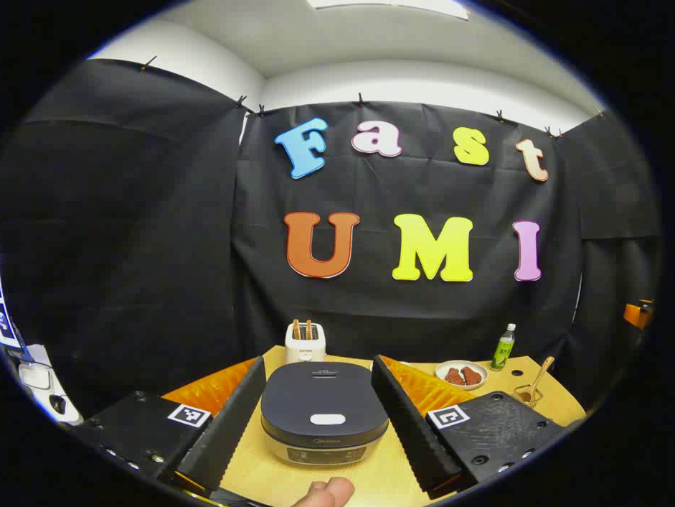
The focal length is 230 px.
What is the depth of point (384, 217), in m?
0.869
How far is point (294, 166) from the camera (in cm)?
90.6
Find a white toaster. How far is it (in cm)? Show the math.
Position in the image: (304, 342)
Edge pixels: (284, 342), (325, 340)
Size in the image = sqrt((325 - 284)^2 + (342 - 340)^2) = 41 px
Real size: about 11.4 cm
Distance = focal length * real size / size in the image = 230 * 11.4 / 41 = 64.0 cm
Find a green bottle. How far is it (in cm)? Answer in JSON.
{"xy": [503, 346], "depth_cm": 56.2}
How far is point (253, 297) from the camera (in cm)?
92.6
